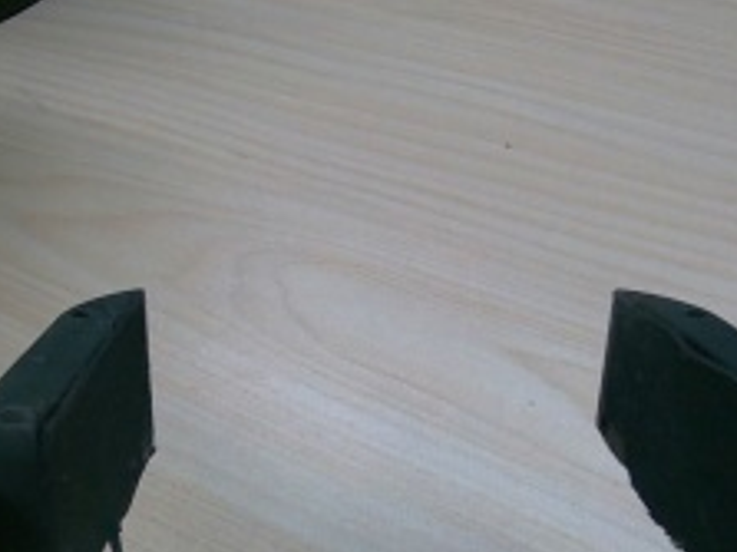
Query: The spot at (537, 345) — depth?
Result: About 19.8 cm
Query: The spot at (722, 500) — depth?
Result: About 7.8 cm
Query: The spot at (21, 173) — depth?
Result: About 23.7 cm
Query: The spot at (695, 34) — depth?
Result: About 30.5 cm
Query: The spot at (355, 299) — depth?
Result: About 20.6 cm
